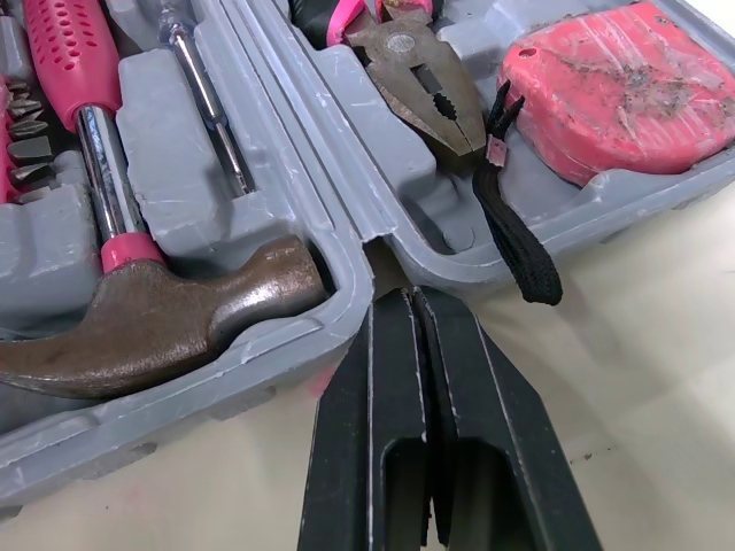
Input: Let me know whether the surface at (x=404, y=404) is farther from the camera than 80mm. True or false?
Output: False.
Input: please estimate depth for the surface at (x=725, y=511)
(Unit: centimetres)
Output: About 9.4cm from the camera.
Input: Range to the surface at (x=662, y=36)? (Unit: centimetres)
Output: Roughly 13.0cm from the viewpoint.
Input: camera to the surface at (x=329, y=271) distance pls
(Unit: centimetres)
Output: I'd say 9.9cm.
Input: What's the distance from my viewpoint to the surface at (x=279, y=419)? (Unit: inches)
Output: It's about 4.0in away.
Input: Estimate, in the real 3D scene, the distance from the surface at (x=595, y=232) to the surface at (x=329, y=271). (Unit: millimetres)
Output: Roughly 61mm in a straight line.
